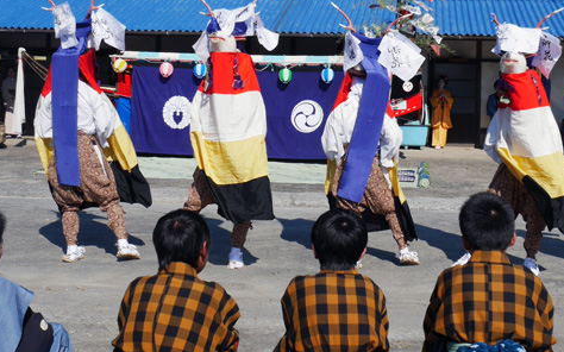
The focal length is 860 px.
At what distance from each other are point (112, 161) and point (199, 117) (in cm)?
97

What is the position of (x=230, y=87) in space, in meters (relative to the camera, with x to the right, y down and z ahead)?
(-0.41, -0.70, 6.87)

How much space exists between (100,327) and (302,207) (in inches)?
188

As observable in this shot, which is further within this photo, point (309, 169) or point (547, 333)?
point (309, 169)

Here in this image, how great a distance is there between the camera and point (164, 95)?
15.0 meters

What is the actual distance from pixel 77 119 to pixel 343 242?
4.02 metres

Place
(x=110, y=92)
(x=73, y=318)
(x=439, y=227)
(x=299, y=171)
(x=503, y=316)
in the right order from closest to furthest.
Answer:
(x=503, y=316) → (x=73, y=318) → (x=439, y=227) → (x=299, y=171) → (x=110, y=92)

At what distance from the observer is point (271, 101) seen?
14.6 metres

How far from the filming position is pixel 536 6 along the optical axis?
17.6 metres

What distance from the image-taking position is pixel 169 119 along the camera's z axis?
49.0ft

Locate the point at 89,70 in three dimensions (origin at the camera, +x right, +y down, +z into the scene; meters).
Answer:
(-1.58, -0.87, 7.26)

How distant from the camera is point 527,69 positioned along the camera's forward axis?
6.73 metres

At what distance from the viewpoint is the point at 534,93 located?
6668 millimetres

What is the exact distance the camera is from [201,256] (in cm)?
366

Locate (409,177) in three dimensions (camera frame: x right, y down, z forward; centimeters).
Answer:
(172, 2, 1144)

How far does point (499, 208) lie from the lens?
12.4ft

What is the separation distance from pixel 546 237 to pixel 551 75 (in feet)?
31.6

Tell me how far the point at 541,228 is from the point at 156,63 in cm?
959

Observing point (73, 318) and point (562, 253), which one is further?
point (562, 253)

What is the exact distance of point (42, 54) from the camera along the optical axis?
1859 cm

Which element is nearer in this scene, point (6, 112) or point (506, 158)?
point (506, 158)

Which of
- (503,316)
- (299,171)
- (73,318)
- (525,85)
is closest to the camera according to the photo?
(503,316)

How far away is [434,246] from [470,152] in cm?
912
